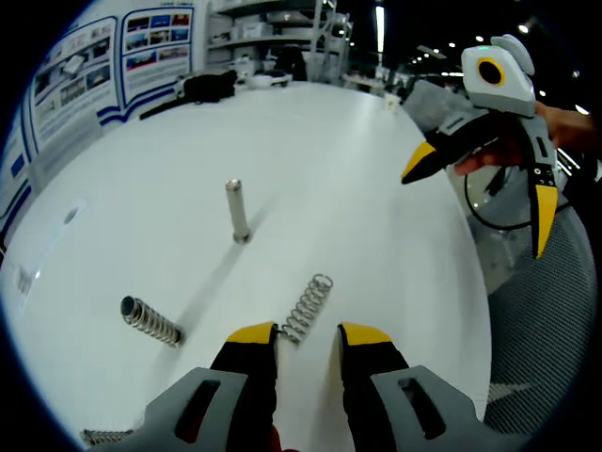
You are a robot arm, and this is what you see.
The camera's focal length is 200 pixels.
the point at [434, 148] depth ... 5.6 inches
the point at [434, 121] range from camera ... 32.2 inches
which nearer the point at [244, 136] vs the point at [196, 287] ... The point at [196, 287]
direct distance the point at [434, 121]–the point at [434, 148] ... 41.5 inches
measured depth of the point at [306, 171] ... 10.0 inches
the point at [286, 397]–the point at [306, 171] distance ... 9.6 inches
the point at [376, 132] z-depth ... 17.0 inches
